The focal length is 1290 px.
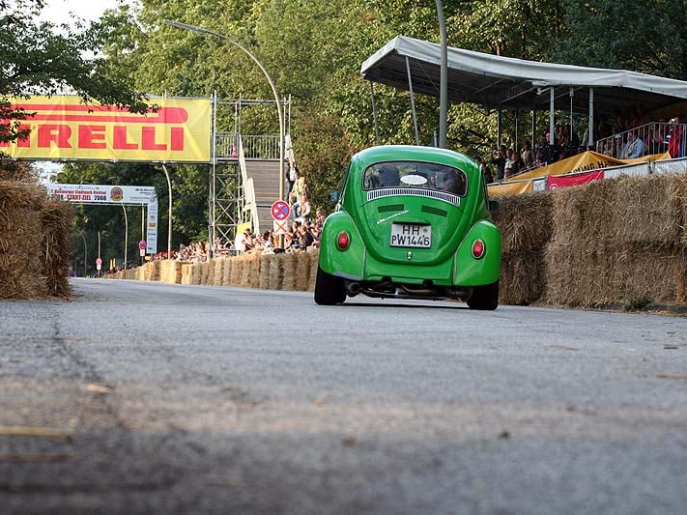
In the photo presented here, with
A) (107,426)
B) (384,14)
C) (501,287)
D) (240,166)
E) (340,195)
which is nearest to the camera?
(107,426)

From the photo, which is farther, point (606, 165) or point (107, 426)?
point (606, 165)

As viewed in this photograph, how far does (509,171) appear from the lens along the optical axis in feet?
93.3

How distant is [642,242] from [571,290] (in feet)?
6.79

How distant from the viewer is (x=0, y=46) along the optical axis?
1009 inches

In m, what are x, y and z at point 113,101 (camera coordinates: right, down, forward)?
(-4.88, -3.30, 27.37)

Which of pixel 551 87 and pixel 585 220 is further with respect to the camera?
pixel 551 87

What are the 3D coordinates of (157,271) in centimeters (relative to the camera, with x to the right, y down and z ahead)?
(-1053, 82, 7316)

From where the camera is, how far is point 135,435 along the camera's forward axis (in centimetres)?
364

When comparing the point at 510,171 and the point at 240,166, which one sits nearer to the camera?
the point at 510,171

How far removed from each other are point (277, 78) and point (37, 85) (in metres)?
45.2

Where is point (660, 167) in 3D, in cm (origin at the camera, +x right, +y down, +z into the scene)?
(463, -131, 1879)

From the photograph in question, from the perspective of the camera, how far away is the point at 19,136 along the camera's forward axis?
26903 millimetres

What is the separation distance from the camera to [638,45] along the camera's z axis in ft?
125

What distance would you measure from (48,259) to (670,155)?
35.4ft

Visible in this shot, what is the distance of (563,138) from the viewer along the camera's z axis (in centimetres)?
2676

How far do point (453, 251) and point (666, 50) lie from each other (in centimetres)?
2500

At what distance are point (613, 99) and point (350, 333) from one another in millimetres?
20080

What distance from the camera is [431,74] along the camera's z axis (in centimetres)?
3012

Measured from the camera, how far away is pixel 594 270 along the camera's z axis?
18.5 meters

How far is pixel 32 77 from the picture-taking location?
26118 mm

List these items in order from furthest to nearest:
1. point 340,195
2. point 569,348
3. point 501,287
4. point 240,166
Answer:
1. point 240,166
2. point 501,287
3. point 340,195
4. point 569,348

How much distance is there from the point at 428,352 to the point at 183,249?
6417cm
